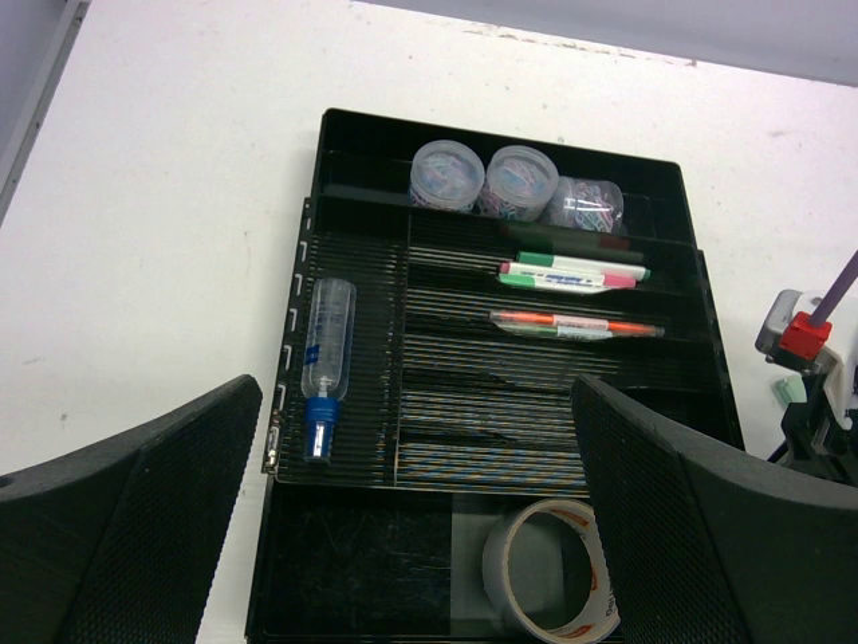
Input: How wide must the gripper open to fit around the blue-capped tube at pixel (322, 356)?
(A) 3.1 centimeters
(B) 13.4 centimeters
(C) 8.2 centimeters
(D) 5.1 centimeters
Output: A
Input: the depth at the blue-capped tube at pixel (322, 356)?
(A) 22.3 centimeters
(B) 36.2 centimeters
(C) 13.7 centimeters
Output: B
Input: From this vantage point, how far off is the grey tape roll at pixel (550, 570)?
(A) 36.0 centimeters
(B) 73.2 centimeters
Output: A
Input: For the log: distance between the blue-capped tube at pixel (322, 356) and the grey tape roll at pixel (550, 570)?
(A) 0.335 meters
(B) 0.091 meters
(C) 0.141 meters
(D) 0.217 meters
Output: D
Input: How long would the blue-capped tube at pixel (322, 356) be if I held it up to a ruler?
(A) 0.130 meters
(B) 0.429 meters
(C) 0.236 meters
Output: A
